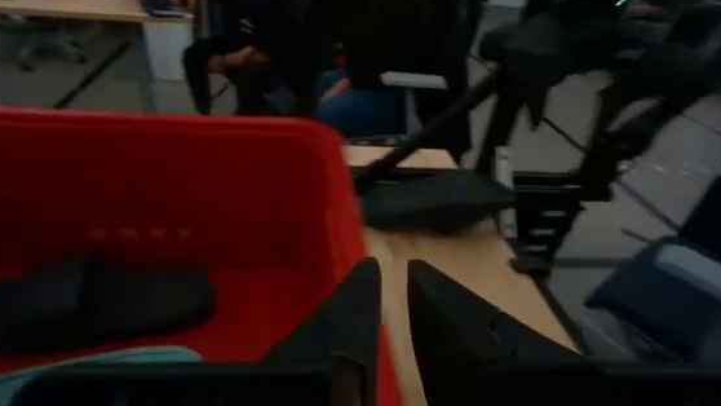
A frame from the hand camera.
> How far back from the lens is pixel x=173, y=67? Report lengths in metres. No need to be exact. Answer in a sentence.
The camera is separated from pixel x=173, y=67 by 3.08 m.
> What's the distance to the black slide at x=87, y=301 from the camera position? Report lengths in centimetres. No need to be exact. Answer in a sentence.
The camera sees the black slide at x=87, y=301 at a depth of 41 cm.
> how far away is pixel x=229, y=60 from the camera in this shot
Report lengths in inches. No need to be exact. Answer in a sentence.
In camera coordinates, pixel x=229, y=60 has a depth of 95 in.
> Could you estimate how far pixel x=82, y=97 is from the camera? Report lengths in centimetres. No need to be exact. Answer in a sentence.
The distance from the camera to pixel x=82, y=97 is 290 cm.
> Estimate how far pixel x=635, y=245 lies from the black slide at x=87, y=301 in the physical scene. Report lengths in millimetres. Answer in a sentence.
The direct distance between the black slide at x=87, y=301 and pixel x=635, y=245 works out to 2607 mm.
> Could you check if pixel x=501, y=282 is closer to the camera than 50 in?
Yes.
